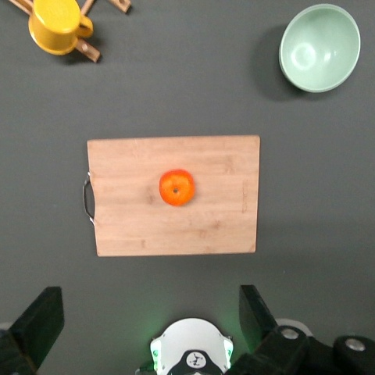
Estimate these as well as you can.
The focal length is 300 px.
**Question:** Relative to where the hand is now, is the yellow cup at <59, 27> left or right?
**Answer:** The answer is left.

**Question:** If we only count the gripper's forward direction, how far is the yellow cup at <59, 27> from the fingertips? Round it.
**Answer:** Something like 30 centimetres.

